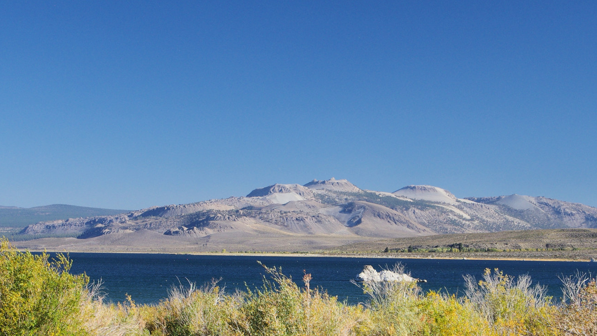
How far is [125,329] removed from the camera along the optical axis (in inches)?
597

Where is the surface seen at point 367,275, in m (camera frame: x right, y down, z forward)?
(5.33, 8.25, 42.96)

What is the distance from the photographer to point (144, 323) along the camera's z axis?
1915 cm

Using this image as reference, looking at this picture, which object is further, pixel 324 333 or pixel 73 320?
pixel 73 320

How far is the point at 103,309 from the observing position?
1702 cm

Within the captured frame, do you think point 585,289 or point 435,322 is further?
point 435,322

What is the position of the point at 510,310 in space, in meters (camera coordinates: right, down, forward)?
(6.29, 4.26, 16.57)

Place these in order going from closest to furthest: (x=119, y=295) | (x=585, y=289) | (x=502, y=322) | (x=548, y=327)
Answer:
(x=585, y=289) < (x=548, y=327) < (x=502, y=322) < (x=119, y=295)

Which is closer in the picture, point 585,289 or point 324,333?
point 585,289

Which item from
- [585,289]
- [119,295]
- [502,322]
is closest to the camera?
[585,289]

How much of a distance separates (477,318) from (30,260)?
10044mm

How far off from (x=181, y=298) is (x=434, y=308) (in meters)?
9.24

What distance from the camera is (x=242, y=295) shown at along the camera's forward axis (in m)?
13.9

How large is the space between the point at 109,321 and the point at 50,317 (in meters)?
4.30

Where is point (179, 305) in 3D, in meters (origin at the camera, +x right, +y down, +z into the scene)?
(-3.47, 4.02, 16.67)

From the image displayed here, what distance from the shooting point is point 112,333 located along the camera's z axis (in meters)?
14.5

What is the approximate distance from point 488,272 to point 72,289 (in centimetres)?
1125

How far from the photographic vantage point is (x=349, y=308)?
17957 mm

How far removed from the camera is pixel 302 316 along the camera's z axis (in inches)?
383

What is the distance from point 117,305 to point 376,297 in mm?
12665

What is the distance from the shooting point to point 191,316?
51.8ft

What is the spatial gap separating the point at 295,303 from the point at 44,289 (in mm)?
5561

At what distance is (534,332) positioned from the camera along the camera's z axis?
12076mm
